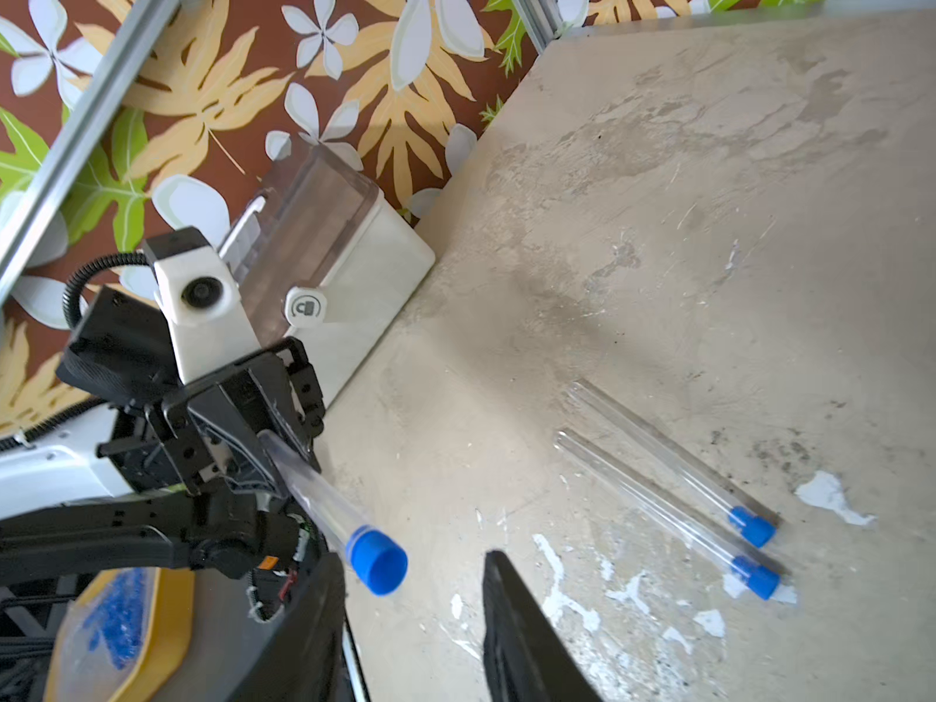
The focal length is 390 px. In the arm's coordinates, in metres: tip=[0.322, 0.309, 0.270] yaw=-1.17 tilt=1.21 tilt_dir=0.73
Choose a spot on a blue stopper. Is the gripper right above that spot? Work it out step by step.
Blue stopper: pixel (378, 559)
Spot straight below the gripper: (669, 628)
Gap right in the picture ≈ -0.028 m
Gap up in the picture ≈ 0.009 m
Picture right, in the arm's axes = (cos(yaw), sin(yaw)) = (cos(-1.17), sin(-1.17)) = (0.390, -0.921)
Picture up, in the arm's axes = (-sin(yaw), cos(yaw)) = (0.921, 0.390)
Move = gap right * picture right + gap up * picture up = -0.028 * (0.390, -0.921) + 0.009 * (0.921, 0.390) = (-0.003, 0.029) m
Goal = tip + move = (0.322, 0.309) + (-0.003, 0.029) = (0.319, 0.338) m
Distance to move = sqrt((-0.003)^2 + 0.029^2) = 0.029 m
Lined up (within 0.02 m)? 0.029 >= 0.02, so no
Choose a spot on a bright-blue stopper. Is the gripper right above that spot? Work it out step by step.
Bright-blue stopper: pixel (760, 578)
Spot straight below the gripper: (669, 628)
Gap right in the picture ≈ 0.059 m
Gap up in the picture ≈ 0.021 m
Picture right, in the arm's axes = (cos(yaw), sin(yaw)) = (cos(-1.17), sin(-1.17)) = (0.390, -0.921)
Picture up, in the arm's axes = (-sin(yaw), cos(yaw)) = (0.921, 0.390)
Move = gap right * picture right + gap up * picture up = 0.059 * (0.390, -0.921) + 0.021 * (0.921, 0.390) = (0.042, -0.046) m
Goal = tip + move = (0.322, 0.309) + (0.042, -0.046) = (0.364, 0.263) m
Distance to move = sqrt(0.042^2 + (-0.046)^2) = 0.062 m
Lined up (within 0.02 m)? 0.062 >= 0.02, so no
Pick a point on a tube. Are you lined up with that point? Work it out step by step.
Tube: pixel (729, 554)
Spot straight below the gripper: (669, 628)
Gap right in the picture ≈ 0.048 m
Gap up in the picture ≈ 0.035 m
Picture right, in the arm's axes = (cos(yaw), sin(yaw)) = (cos(-1.17), sin(-1.17)) = (0.390, -0.921)
Picture up, in the arm's axes = (-sin(yaw), cos(yaw)) = (0.921, 0.390)
Move = gap right * picture right + gap up * picture up = 0.048 * (0.390, -0.921) + 0.035 * (0.921, 0.390) = (0.051, -0.031) m
Goal = tip + move = (0.322, 0.309) + (0.051, -0.031) = (0.373, 0.278) m
Distance to move = sqrt(0.051^2 + (-0.031)^2) = 0.060 m
Lined up (within 0.02 m)? 0.060 >= 0.02, so no
